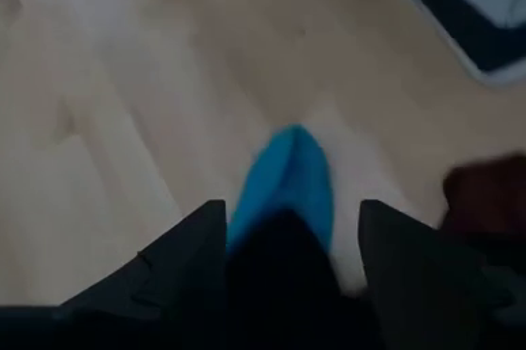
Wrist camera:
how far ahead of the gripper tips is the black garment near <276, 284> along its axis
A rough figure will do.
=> 12 cm.
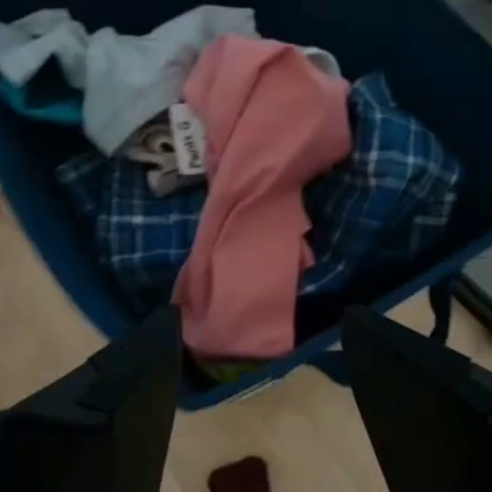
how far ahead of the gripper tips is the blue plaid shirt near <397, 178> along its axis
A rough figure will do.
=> 20 cm.
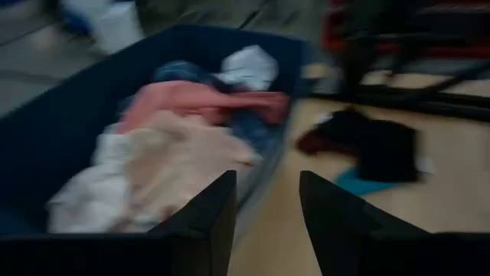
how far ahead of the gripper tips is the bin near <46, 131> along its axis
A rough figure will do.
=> 22 cm.
